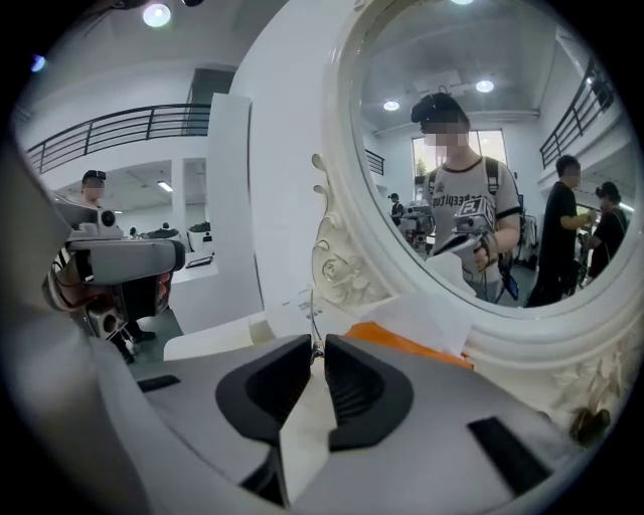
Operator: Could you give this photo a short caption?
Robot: Gripper's-eye view beside an ornate mirror
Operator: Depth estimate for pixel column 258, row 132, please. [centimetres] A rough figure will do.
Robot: 62 cm
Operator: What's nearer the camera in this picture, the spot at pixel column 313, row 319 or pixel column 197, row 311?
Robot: the spot at pixel column 313, row 319
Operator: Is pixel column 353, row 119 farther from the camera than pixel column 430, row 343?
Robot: yes
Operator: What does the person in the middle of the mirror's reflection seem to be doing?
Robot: They seem to be operating a hand-held gripper at a white table in front of the mirror.
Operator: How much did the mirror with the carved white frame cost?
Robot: Can't tell its price from a photo.
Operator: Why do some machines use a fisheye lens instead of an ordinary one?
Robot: A fisheye lens captures a much wider view of the surroundings in a single image.
